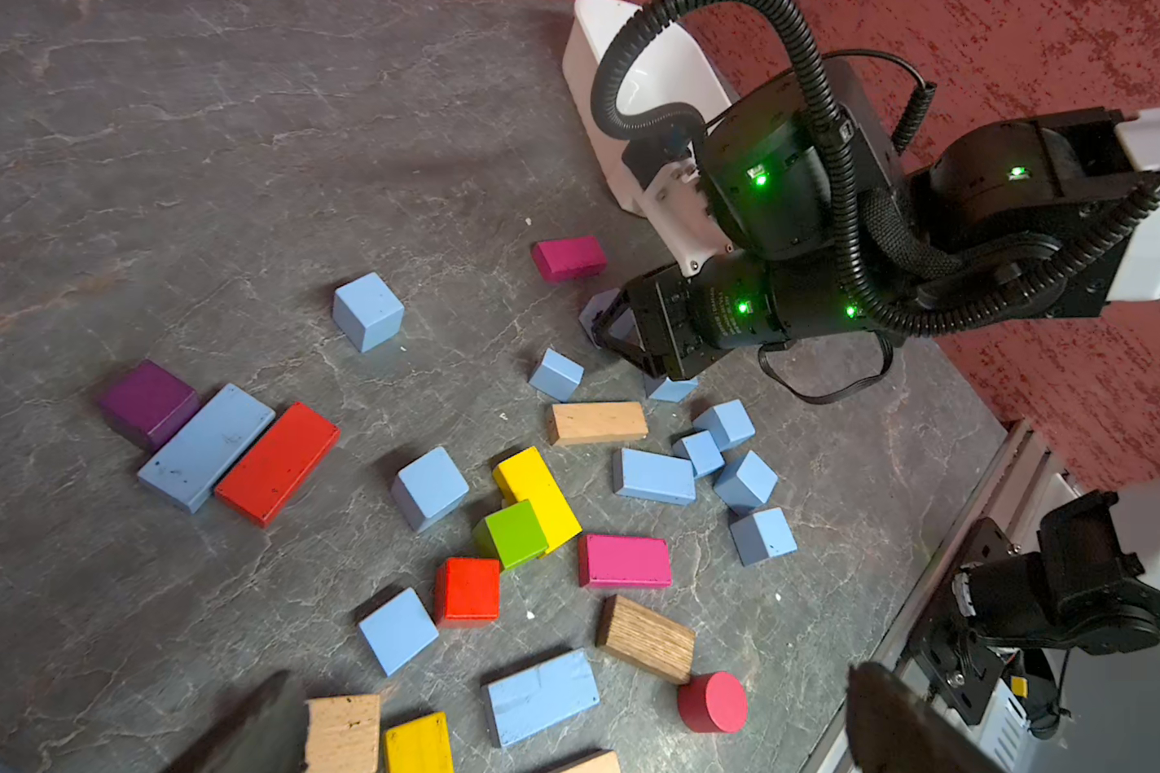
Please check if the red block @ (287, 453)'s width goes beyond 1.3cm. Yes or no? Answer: yes
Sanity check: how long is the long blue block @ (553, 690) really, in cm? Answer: 5.9cm
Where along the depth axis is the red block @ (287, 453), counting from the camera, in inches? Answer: 11.7in
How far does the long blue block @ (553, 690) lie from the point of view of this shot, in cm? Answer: 30.0cm
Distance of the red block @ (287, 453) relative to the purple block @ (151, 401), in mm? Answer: 65mm
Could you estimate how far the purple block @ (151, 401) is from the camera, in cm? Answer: 26.9cm
